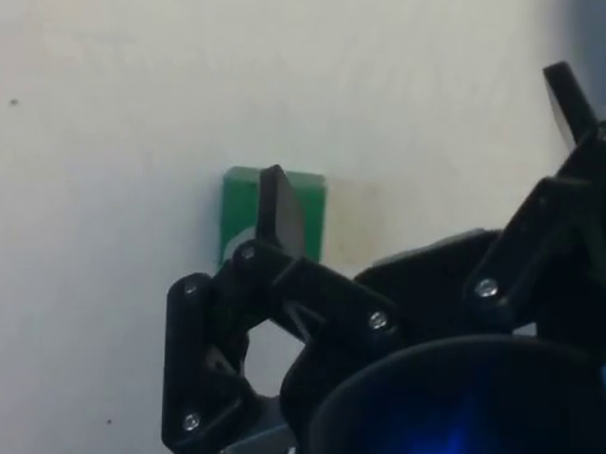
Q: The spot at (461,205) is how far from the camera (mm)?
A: 419mm
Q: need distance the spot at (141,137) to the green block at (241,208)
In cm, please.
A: 8.0cm
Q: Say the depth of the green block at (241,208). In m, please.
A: 0.369m
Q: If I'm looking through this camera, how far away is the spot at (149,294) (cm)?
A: 42.8cm
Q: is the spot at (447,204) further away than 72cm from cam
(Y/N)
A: N
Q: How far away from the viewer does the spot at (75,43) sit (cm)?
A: 40.2cm
